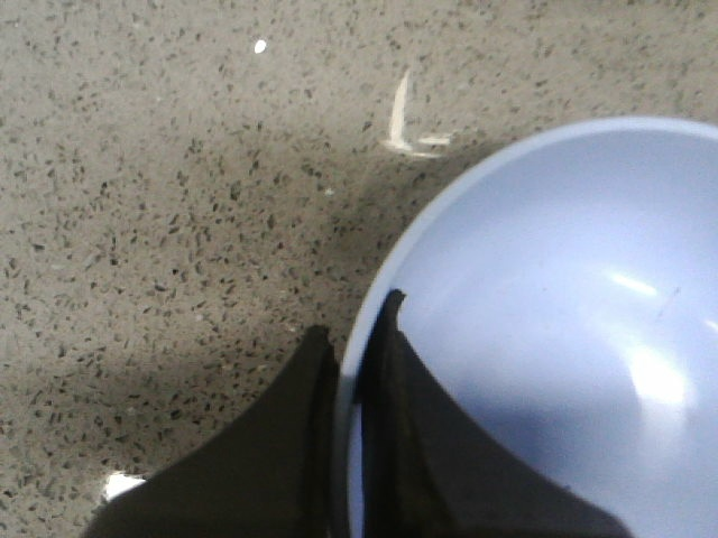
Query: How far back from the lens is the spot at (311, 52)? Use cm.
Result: 17.3cm
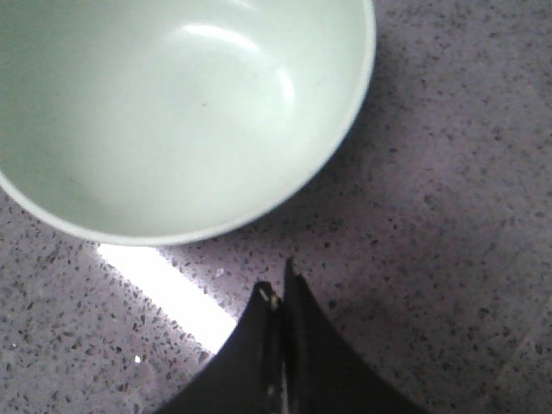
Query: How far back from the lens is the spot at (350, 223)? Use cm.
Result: 17.2cm
